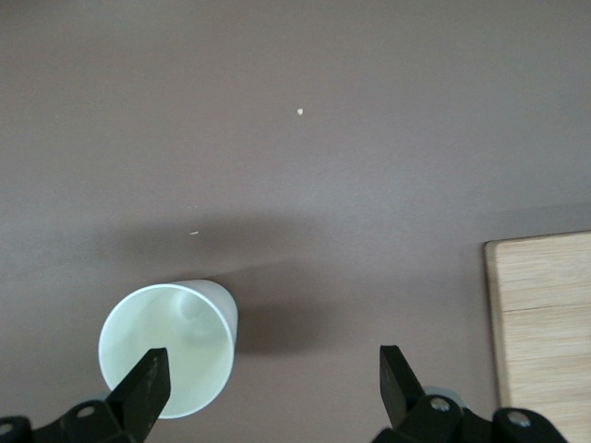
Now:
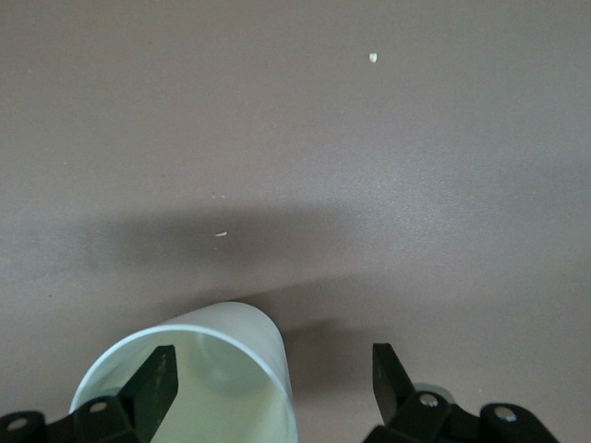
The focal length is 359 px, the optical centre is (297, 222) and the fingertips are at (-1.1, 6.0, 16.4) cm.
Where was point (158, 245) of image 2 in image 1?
[149, 241]
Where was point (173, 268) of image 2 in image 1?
[159, 256]
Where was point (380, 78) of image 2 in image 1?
[305, 126]
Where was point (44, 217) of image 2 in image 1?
[66, 220]
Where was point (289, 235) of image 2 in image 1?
[242, 234]
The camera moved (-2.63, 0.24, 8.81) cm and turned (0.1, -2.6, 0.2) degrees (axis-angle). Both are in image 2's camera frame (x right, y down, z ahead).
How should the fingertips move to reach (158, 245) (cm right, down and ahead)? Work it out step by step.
In image 1: (149, 241)
Lens distortion: small
With the camera's turn undone = (149, 241) rotated by (-0.1, 2.6, -0.2) degrees = (168, 242)
Disparity in x = 168 − 158 = 10 px
Pixels from centre = 168 − 297 = -129 px
Depth = (focal length × move right − pixels from centre × move ahead) ÷ disparity = (359 × (-2.63) − (-129) × 8.81) ÷ 10 = (-944.17 − (-1136.49)) ÷ 10 = 192.32 ÷ 10 = 19.2 cm
Right of the camera = (x − centre x) × depth ÷ focal length = (158 − 297) × 19.2 ÷ 359 = -7.4 cm
Down from the camera = (y − centre y) × depth ÷ focal length = (245 − 222) × 19.2 ÷ 359 = 1.2 cm
Offset = (right, down, depth) − fingertips = (-7.4, 1.2, 19.2) − (-1.1, 6.0, 16.4) = (-6.3, -4.8, 2.8) cm
Would closing now pinch that exact spot? no
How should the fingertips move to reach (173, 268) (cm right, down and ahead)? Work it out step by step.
In image 1: (159, 256)
Lens distortion: small
With the camera's turn undone = (159, 256) rotated by (-0.1, 2.6, -0.2) degrees = (177, 257)
Disparity in y = 257 − 268 = -11 px
Pixels from centre = 257 − 222 = 35 px
Depth = (focal length × move down − pixels from centre × move ahead) ÷ disparity = (359 × 0.24 − 35 × 8.81) ÷ (-11) = (86.16 − 308.35) ÷ (-11) = -222.19 ÷ (-11) = 20.2 cm
Right of the camera = (x − centre x) × depth ÷ focal length = (173 − 297) × 20.2 ÷ 359 = -7.0 cm
Down from the camera = (y − centre y) × depth ÷ focal length = (268 − 222) × 20.2 ÷ 359 = 2.6 cm
Offset = (right, down, depth) − fingertips = (-7.0, 2.6, 20.2) − (-1.1, 6.0, 16.4) = (-5.9, -3.4, 3.8) cm
Would closing now pinch that exact spot? no
